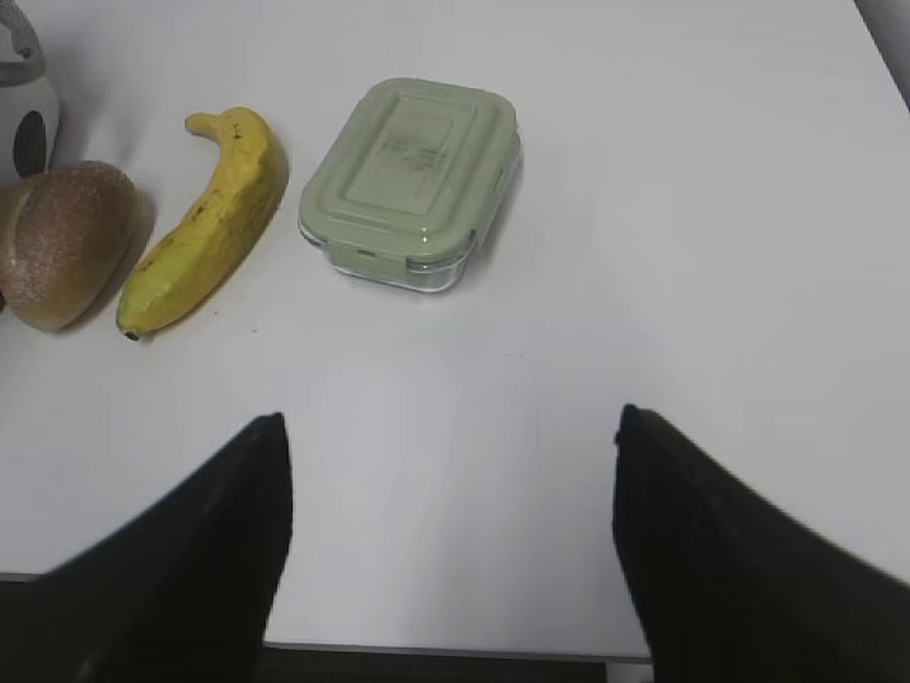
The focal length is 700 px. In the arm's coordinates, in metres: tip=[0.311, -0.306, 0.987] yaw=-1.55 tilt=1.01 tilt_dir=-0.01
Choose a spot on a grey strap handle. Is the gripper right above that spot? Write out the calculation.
Grey strap handle: pixel (14, 71)
Going straight down, the gripper lands at: (420, 655)
Error right in the image ≈ -0.248 m
Error up in the image ≈ 0.313 m
Image right, in the arm's axes = (cos(yaw), sin(yaw)) = (cos(-1.55), sin(-1.55)) = (0.021, -1.000)
Image up, in the arm's axes = (-sin(yaw), cos(yaw)) = (1.000, 0.021)
Move = error right * image right + error up * image up = -0.248 * (0.021, -1.000) + 0.313 * (1.000, 0.021) = (0.308, 0.255) m
Goal = tip + move = (0.311, -0.306) + (0.308, 0.255) = (0.619, -0.051) m
Length of the move = sqrt(0.308^2 + 0.255^2) = 0.400 m
Lined up (within 0.02 m)? 0.400 >= 0.02, so no
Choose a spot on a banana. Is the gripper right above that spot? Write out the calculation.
Banana: pixel (194, 259)
Going straight down, the gripper lands at: (420, 655)
Error right in the image ≈ -0.135 m
Error up in the image ≈ 0.210 m
Image right, in the arm's axes = (cos(yaw), sin(yaw)) = (cos(-1.55), sin(-1.55)) = (0.021, -1.000)
Image up, in the arm's axes = (-sin(yaw), cos(yaw)) = (1.000, 0.021)
Move = error right * image right + error up * image up = -0.135 * (0.021, -1.000) + 0.210 * (1.000, 0.021) = (0.207, 0.139) m
Goal = tip + move = (0.311, -0.306) + (0.207, 0.139) = (0.518, -0.167) m
Length of the move = sqrt(0.207^2 + 0.139^2) = 0.249 m
Lined up (within 0.02 m)? 0.249 >= 0.02, so no
